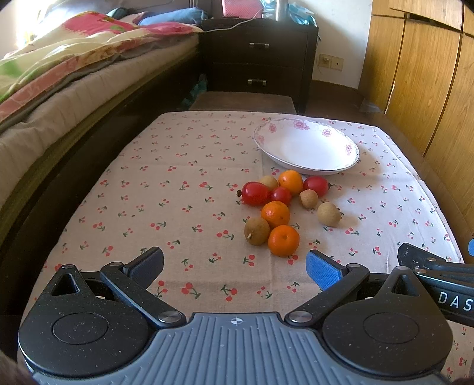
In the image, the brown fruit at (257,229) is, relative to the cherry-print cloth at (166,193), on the right.
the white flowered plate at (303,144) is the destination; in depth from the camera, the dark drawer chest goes closer
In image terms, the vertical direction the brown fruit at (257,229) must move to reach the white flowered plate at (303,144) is up.
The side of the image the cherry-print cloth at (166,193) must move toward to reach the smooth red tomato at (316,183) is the right.
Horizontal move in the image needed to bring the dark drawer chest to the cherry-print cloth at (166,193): left.
